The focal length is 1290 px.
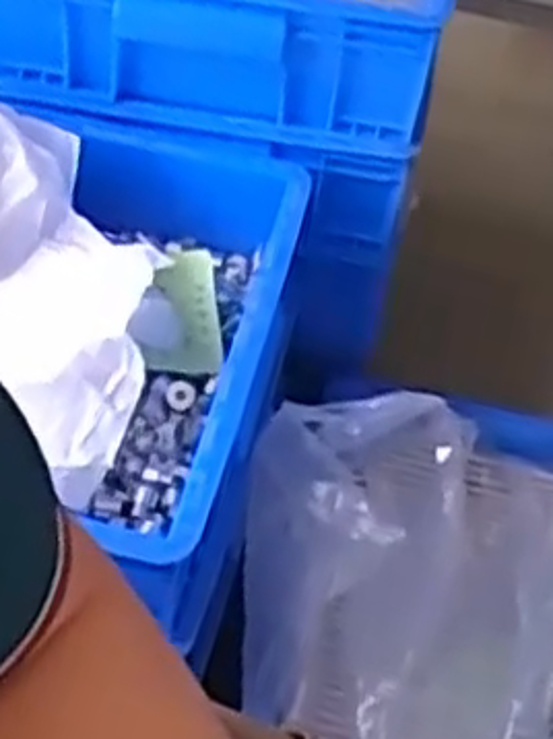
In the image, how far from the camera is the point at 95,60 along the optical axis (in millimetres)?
785

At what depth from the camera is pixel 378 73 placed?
2.560ft

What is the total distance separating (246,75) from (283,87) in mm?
26

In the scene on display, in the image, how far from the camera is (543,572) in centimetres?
84.2

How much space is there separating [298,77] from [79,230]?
17.0cm

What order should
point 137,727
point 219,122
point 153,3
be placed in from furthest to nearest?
point 219,122, point 153,3, point 137,727

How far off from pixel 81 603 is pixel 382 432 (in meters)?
0.366

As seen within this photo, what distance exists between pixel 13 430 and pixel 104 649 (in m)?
0.073

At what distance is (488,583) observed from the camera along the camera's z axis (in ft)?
2.694

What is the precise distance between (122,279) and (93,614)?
0.337 metres

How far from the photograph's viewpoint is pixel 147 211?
84.9 centimetres

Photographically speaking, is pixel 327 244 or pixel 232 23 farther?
pixel 327 244

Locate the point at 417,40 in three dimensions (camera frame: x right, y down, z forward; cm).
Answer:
(8.4, -19.6, 76.1)

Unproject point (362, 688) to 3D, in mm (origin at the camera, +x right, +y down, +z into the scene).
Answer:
(50, 186, 764)

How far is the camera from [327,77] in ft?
2.575

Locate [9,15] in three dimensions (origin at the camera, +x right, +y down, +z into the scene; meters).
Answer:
(-0.164, -0.217, 0.779)

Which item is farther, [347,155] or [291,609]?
[347,155]

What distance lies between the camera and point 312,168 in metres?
0.837

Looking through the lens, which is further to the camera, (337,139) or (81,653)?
(337,139)

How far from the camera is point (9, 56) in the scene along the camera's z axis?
2.640ft

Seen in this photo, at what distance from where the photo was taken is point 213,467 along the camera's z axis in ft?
2.211

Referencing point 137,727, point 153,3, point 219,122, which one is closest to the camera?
point 137,727

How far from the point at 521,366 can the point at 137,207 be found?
73.3 cm
